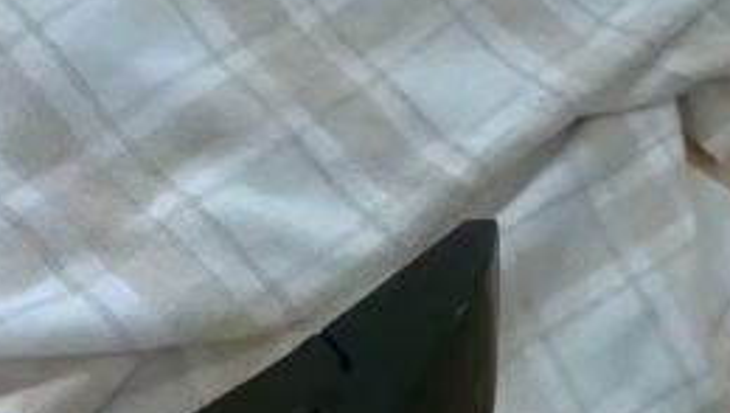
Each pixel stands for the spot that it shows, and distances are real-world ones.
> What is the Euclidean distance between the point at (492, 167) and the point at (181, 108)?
about 4.0 in
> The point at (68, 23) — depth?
about 11.7 in
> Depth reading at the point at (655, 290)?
about 12.2 in
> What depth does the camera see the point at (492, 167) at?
about 12.3 in
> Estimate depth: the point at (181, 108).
about 11.9 in
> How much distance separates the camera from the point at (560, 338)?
about 12.1 in
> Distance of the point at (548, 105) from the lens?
about 12.5 in
